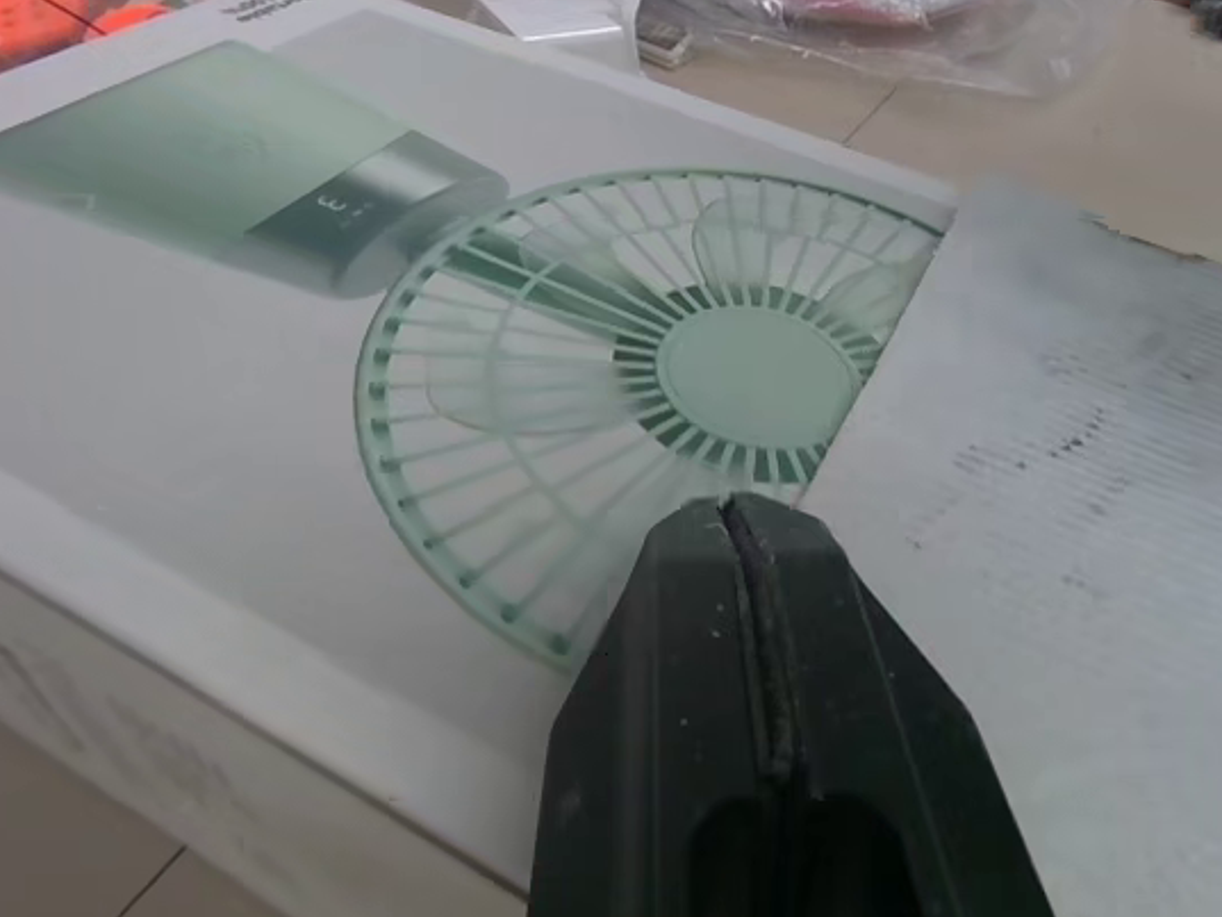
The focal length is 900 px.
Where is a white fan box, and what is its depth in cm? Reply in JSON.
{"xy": [196, 610], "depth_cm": 9.7}
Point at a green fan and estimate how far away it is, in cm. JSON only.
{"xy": [622, 347], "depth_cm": 13.3}
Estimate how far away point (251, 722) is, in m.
0.09
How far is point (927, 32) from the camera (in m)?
0.41
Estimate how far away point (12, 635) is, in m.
0.12
